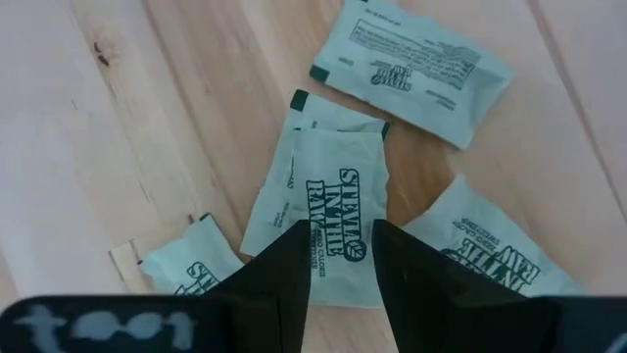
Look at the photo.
**how far to strafe and how far to raise or lower to aim at the green-and-white Stevia packet seen at (464, 226)
Give it in millimeters. Leave out the unit. Count left and down as positive.**
[-38, -6]

**How far off is the green packet seen at (393, 59) from the hand's fingertips, in millimeters? Leave out the unit.**
60

**Where is the sweetener packet seen at (340, 171) relative to my fingertips, in my own frame, in millimeters? Leave out the unit. Count left and down and forward as positive.**
[2, -22, 2]

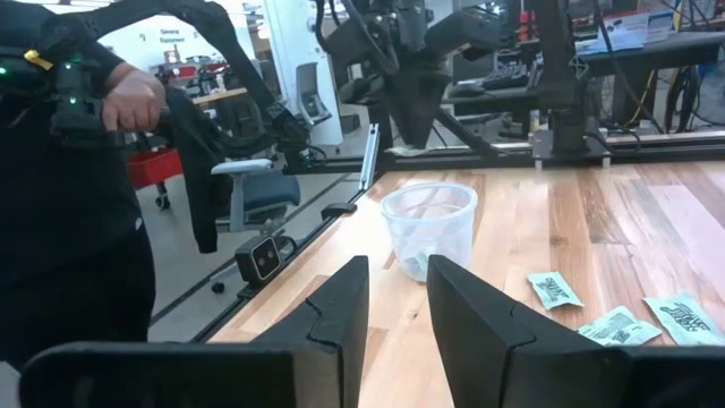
**how far to strafe and how far to raise or lower to aim at the sweetener packet seen at (615, 329)
Give it in millimeters. Leave out the unit. Use signs: + is left and down.**
[-191, 139]

